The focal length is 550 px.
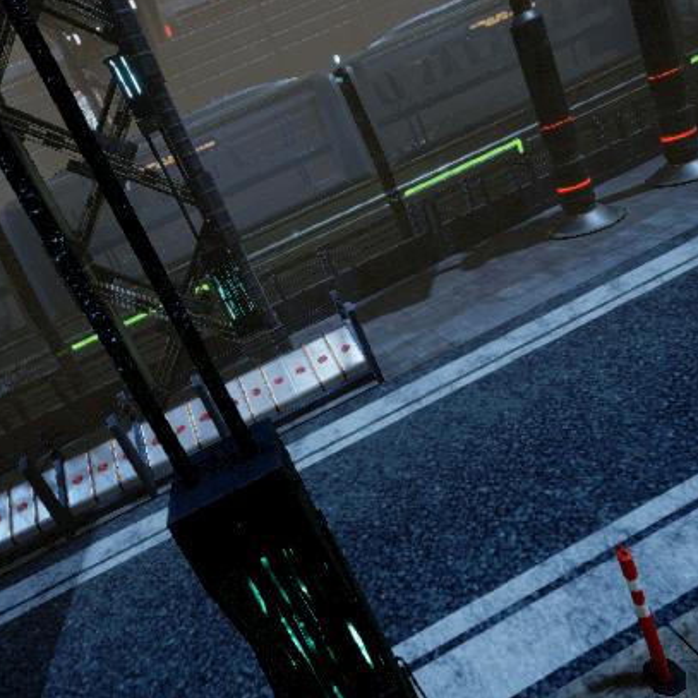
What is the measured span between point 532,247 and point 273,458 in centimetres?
945

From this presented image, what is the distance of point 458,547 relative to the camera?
4891 millimetres

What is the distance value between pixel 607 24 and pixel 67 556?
1660cm

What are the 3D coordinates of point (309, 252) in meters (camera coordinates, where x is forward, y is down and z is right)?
(12.66, -2.30, -0.94)

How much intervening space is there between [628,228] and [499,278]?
91.1 inches

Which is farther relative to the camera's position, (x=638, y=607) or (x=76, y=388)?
(x=76, y=388)

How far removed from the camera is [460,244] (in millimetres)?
11986

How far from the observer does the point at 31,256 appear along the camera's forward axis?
1177 centimetres

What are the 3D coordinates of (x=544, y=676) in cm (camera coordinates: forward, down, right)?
(378, 204, 123)

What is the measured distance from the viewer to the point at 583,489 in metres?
4.91

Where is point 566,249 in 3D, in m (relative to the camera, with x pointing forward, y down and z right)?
(9.76, -1.81, 3.86)

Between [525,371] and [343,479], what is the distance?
2.56 meters

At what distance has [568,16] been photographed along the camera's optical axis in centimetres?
2103

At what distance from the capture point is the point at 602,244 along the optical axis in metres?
9.33

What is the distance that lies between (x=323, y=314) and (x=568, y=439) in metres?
6.92

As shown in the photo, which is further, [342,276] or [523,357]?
[342,276]

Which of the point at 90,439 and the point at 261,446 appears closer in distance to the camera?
the point at 261,446

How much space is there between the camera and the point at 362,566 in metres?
5.13

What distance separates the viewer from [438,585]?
4.64 metres

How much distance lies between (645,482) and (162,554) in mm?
5039

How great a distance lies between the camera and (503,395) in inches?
260

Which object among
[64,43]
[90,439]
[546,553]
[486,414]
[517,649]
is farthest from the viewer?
[64,43]

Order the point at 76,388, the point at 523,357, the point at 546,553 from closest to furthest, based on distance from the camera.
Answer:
the point at 546,553 < the point at 523,357 < the point at 76,388
